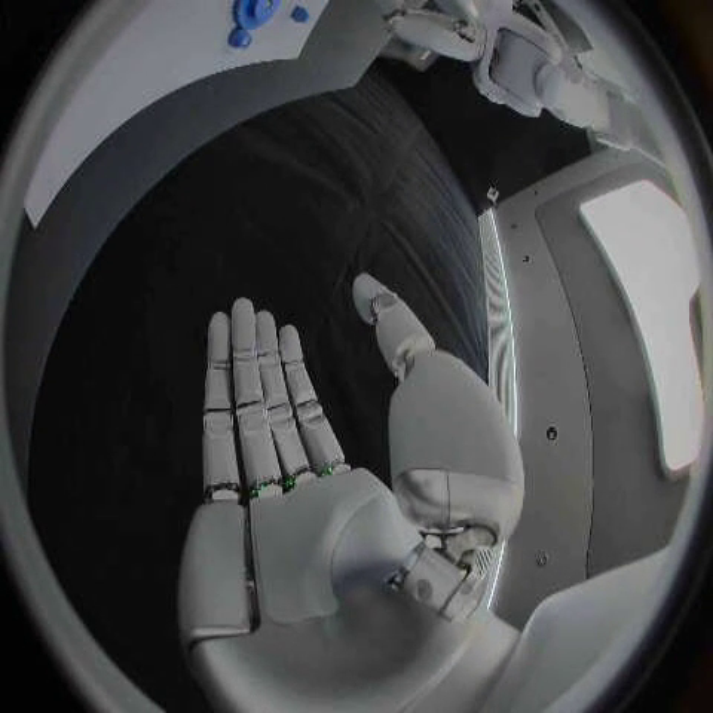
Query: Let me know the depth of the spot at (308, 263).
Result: 0.614 m
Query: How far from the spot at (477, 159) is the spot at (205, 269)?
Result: 3.316 m
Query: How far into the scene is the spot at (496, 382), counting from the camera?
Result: 1.352 m
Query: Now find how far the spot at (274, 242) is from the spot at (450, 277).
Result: 1.240 m
